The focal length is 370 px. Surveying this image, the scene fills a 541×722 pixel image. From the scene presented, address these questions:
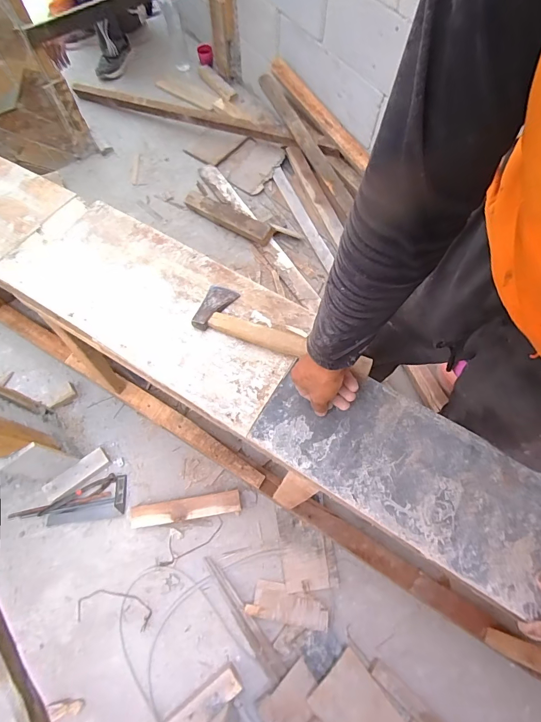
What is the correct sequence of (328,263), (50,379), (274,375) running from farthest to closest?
(328,263), (50,379), (274,375)

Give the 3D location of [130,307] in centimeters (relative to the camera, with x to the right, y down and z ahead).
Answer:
(-25.7, -9.9, 66.6)

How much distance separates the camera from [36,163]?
1615mm

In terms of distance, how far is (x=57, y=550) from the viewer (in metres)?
1.058

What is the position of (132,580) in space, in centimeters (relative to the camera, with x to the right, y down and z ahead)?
(-38.6, 61.3, 102.9)

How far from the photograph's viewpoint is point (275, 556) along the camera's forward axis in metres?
1.065

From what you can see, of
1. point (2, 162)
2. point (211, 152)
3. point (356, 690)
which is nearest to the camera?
point (2, 162)

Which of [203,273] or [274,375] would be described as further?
[203,273]

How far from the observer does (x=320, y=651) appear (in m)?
0.958

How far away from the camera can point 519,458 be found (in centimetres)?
54.3

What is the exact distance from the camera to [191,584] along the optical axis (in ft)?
3.379

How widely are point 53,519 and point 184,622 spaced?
18.89 inches

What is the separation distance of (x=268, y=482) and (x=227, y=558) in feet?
0.819

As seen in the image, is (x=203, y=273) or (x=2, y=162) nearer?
(x=203, y=273)

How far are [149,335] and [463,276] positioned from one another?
0.497 meters

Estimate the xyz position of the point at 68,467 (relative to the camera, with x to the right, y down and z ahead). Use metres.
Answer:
(-0.612, 0.321, 1.103)

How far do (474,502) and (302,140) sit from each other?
1.455 m

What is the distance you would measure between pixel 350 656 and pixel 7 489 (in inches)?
42.66

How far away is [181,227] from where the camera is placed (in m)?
1.573

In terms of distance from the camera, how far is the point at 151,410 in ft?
3.768

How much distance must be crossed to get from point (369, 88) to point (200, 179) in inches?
30.97

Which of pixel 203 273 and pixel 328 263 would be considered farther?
pixel 328 263

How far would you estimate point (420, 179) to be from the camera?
0.254 m
